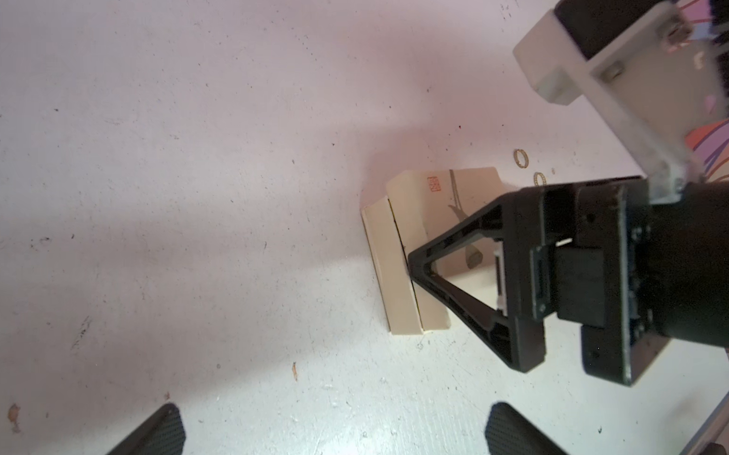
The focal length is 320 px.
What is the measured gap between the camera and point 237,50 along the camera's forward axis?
8.25 inches

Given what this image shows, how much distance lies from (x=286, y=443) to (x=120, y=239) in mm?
134

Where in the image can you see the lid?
(432, 200)

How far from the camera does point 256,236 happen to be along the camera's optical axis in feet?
0.606

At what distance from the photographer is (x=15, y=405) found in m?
0.113

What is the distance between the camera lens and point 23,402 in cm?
11.5

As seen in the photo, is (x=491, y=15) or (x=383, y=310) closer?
(x=383, y=310)

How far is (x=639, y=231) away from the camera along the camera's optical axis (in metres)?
0.121

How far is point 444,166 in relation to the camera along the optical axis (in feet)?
0.950

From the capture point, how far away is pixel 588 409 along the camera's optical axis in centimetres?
31.4

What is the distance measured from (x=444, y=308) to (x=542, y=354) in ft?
0.205

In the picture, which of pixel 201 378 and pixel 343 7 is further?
pixel 343 7

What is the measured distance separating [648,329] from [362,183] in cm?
16.8

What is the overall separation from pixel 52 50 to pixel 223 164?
0.097 metres

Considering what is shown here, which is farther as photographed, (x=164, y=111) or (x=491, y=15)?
(x=491, y=15)

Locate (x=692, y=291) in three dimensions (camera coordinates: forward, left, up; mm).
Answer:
(118, -110, -21)

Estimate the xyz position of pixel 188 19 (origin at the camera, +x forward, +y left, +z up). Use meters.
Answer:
(0.197, 0.112, 0.123)

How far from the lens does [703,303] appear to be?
0.116m
